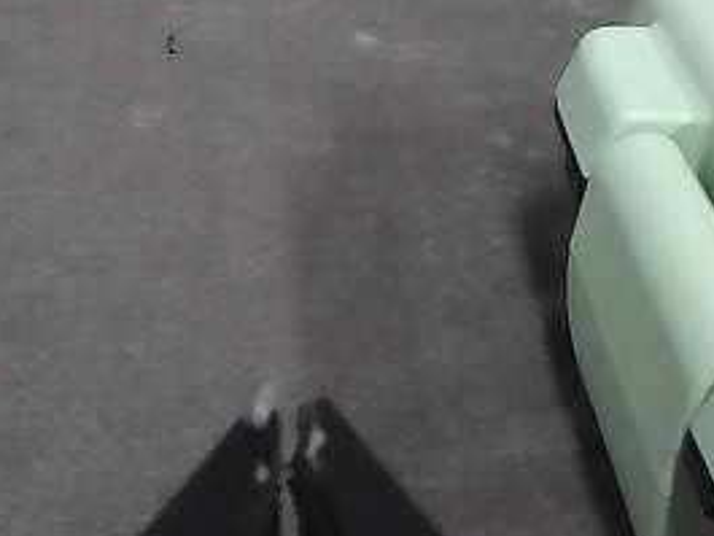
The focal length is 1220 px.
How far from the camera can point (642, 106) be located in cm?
28.4

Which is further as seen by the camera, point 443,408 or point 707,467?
point 443,408

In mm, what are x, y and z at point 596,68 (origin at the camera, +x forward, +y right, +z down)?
(303, 59, -49)

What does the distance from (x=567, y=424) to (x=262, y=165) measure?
135 mm

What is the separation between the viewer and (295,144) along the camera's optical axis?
40.2 cm

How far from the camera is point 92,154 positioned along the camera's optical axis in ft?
1.269

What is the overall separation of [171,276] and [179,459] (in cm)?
6.8

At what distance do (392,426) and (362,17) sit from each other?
9.02 inches

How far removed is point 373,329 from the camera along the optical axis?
0.330 meters

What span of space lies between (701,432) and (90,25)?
312 millimetres

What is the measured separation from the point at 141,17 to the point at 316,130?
0.347ft

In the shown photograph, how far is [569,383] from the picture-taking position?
320mm

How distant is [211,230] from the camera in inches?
14.17

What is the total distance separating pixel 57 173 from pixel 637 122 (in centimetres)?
18.3

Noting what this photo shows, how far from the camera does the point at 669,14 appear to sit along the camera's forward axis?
0.314 metres

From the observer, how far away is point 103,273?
33.9cm

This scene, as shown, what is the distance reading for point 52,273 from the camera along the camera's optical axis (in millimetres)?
337

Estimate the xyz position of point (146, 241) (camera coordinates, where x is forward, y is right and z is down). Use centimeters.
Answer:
(35.2, -6.1, -0.8)

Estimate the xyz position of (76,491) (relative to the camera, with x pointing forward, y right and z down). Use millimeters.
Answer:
(277, -63, 50)
